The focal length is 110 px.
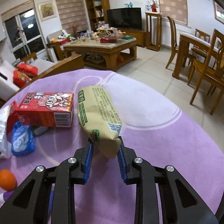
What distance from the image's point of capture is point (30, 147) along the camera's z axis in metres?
0.12

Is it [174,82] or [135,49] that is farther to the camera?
[135,49]

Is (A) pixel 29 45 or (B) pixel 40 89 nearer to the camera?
(B) pixel 40 89

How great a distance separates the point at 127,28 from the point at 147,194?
363.9 centimetres

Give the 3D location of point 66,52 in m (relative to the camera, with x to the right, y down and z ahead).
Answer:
(-1.016, -1.392, 2.027)

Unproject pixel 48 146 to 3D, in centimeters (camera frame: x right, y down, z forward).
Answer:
(-9.5, 5.2, 13.6)

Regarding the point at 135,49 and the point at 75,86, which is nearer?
the point at 75,86

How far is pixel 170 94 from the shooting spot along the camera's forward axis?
1299 mm

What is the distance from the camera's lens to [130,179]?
6.4 centimetres

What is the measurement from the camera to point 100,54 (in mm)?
1494

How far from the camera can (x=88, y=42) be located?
1.64 meters

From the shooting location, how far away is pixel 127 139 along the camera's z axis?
13.8 centimetres

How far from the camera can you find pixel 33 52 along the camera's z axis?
1.86 metres

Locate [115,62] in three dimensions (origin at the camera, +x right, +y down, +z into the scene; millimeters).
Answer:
(67, -788, 1565)

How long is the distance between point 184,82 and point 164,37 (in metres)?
1.91

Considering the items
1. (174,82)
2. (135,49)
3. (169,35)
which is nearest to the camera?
(174,82)

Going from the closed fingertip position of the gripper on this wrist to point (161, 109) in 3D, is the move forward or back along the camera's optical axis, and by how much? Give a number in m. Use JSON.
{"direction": "forward", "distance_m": 0.033}

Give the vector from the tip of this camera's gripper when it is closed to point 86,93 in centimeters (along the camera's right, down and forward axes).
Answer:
(-2.5, -6.5, 0.9)

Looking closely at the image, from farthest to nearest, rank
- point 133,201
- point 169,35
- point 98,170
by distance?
point 169,35, point 98,170, point 133,201

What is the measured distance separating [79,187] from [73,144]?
0.06m

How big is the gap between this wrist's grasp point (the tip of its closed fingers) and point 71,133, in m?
0.06

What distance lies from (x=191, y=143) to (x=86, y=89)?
17.1cm

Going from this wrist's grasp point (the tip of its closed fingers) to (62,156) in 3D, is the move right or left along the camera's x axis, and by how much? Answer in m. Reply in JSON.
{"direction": "left", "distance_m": 0.058}

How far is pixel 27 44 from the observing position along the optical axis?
2004mm

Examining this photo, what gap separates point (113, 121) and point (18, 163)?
0.572ft

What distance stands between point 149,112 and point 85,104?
9.7 centimetres

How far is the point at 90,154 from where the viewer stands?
3.43 inches
